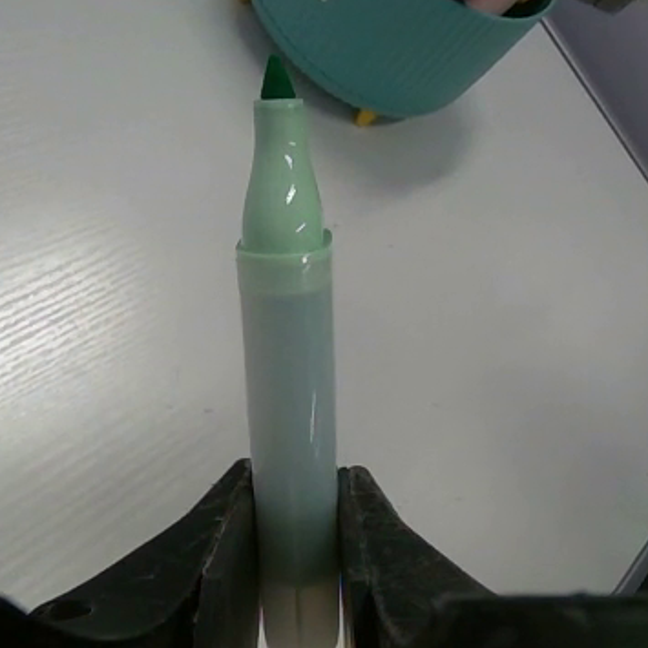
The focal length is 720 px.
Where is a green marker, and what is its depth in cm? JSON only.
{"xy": [282, 252], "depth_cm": 10.2}
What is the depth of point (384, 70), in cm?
34.2
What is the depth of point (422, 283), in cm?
37.4
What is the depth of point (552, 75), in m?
0.51
